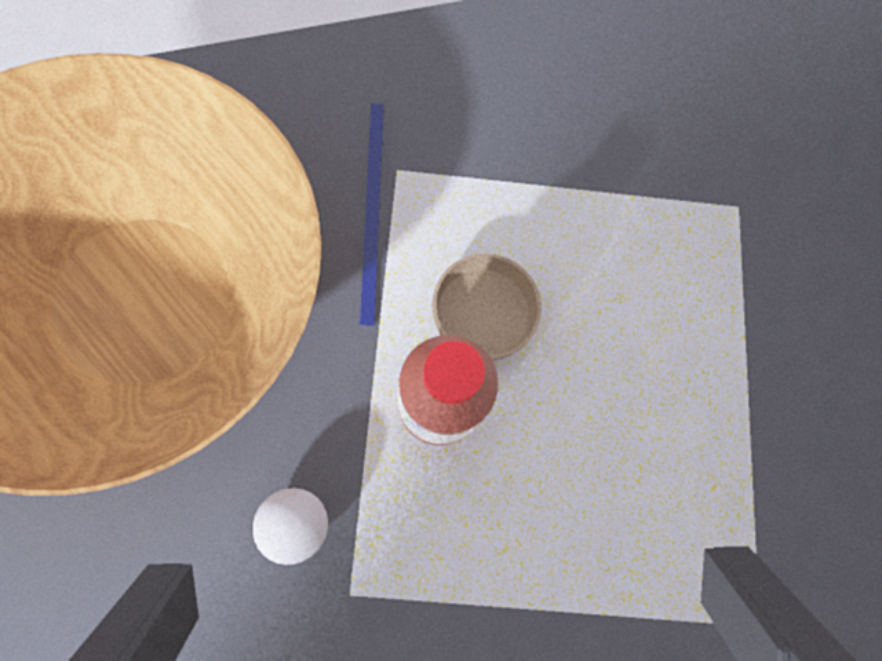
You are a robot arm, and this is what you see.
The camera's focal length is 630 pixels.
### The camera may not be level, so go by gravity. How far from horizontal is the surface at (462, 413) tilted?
57°

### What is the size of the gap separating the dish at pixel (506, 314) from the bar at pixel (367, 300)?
0.04 metres

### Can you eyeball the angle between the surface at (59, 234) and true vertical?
47°

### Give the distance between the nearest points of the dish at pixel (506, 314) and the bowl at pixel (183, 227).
0.09 metres

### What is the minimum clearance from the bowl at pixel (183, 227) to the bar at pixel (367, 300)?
0.06 metres

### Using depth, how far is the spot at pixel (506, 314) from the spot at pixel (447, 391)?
0.14 metres

